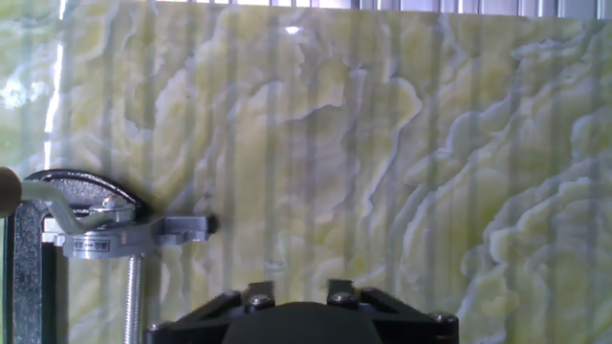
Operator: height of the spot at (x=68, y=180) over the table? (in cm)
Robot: It's 1.5 centimeters up.
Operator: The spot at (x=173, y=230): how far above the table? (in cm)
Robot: It's 3.2 centimeters up.
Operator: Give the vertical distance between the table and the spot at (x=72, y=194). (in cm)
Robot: Its height is 1.5 centimeters.
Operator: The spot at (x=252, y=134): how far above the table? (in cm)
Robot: Its height is 0.0 centimeters.
